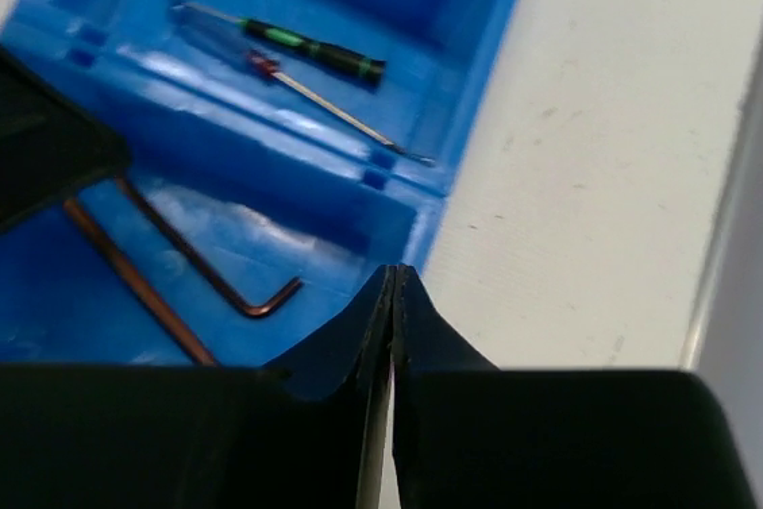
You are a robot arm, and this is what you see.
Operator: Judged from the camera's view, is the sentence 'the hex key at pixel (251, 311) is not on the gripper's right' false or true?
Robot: True
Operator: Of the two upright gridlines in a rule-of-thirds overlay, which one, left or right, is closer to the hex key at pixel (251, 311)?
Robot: Left
